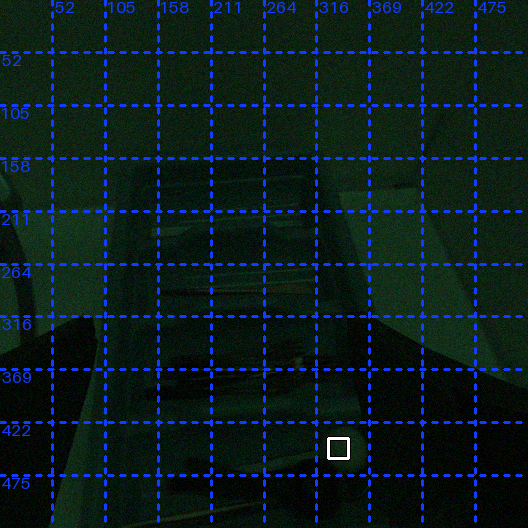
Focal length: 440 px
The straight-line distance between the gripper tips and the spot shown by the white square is 33.5cm.
